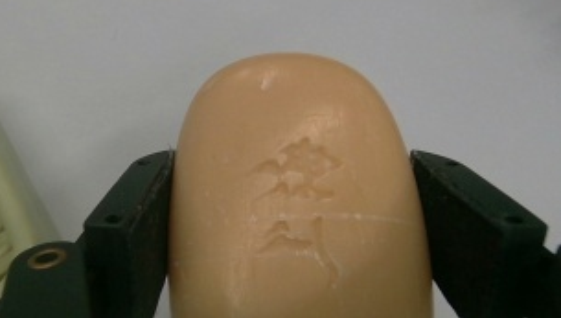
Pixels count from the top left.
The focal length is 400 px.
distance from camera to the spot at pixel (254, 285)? 2.8 inches
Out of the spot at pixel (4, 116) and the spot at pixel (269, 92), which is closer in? The spot at pixel (269, 92)
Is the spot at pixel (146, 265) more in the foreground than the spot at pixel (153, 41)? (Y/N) Y
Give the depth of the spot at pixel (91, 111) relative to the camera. 7.6 inches
